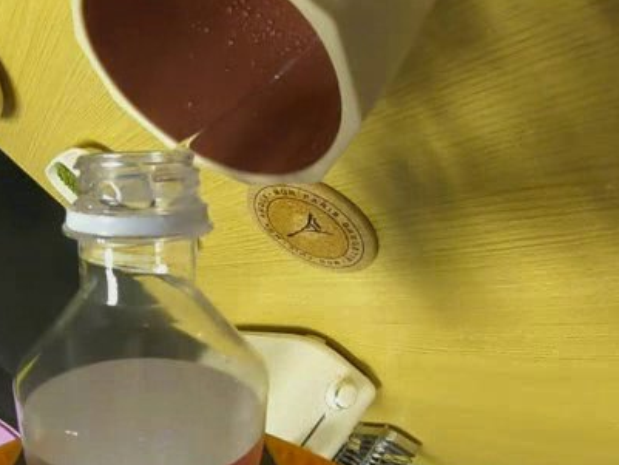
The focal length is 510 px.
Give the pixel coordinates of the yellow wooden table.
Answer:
(618, 281)

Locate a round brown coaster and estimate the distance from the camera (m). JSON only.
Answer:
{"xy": [312, 223], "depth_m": 0.367}

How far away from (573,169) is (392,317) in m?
0.24

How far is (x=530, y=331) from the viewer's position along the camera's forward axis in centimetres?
34.5

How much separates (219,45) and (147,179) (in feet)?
0.36

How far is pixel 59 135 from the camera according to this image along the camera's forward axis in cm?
47.3

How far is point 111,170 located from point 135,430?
61 mm

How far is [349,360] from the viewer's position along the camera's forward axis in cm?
53.9

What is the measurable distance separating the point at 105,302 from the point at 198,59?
11.7cm

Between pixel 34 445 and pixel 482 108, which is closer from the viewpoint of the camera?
pixel 34 445

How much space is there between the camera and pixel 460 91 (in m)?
0.23

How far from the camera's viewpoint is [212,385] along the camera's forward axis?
0.329ft

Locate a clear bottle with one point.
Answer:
(142, 436)

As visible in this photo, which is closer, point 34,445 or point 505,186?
point 34,445

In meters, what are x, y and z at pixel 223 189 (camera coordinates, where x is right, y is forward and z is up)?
(-0.067, 0.391, 0.039)

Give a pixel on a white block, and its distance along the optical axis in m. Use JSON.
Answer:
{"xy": [309, 386], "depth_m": 0.437}

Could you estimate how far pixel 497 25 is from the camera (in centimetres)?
19.5

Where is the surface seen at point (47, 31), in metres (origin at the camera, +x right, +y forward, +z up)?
(-0.191, 0.325, 0.184)

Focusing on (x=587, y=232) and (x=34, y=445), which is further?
(x=587, y=232)

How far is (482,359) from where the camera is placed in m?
0.41

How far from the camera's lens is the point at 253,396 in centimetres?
10.9
